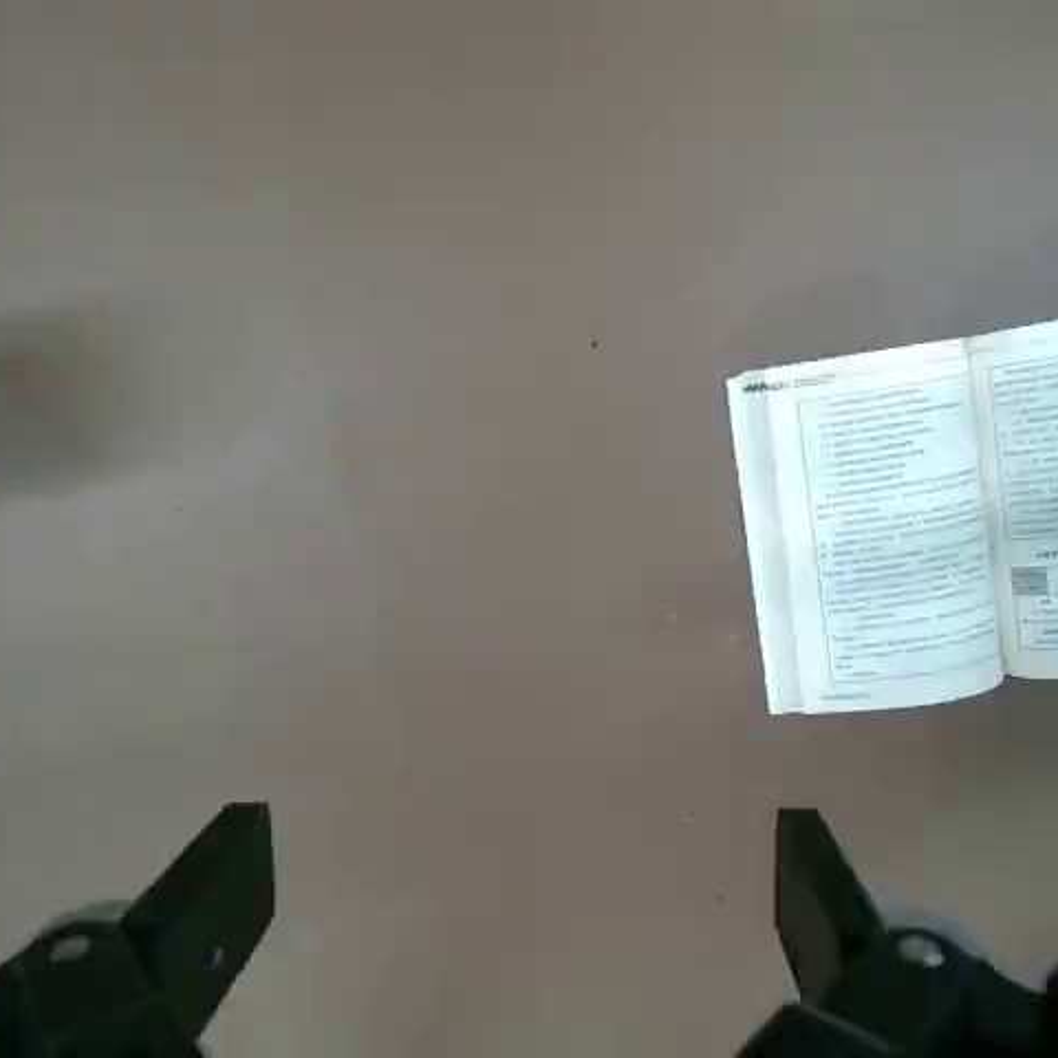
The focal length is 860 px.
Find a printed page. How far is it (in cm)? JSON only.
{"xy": [858, 446], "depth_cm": 55.1}
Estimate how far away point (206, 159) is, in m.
0.548
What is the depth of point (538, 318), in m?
0.569
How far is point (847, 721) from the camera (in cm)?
61.2
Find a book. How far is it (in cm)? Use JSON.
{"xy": [984, 508], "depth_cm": 57.7}
